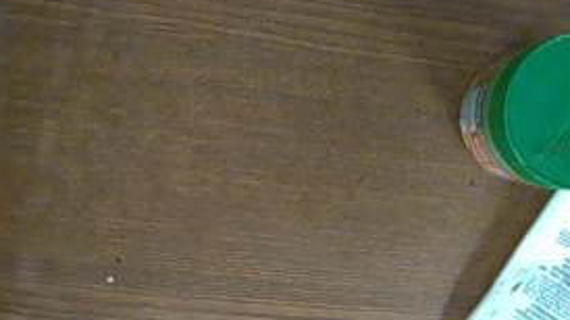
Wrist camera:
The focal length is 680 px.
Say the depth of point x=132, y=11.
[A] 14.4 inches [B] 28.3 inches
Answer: A
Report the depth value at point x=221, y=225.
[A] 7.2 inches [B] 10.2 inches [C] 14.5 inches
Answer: C
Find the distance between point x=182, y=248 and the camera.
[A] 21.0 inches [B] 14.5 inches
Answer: B
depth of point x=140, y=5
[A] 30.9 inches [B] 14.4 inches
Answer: B
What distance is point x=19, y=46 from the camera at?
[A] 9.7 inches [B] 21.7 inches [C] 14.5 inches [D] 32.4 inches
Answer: C
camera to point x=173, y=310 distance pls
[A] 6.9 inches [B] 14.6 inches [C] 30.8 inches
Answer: B
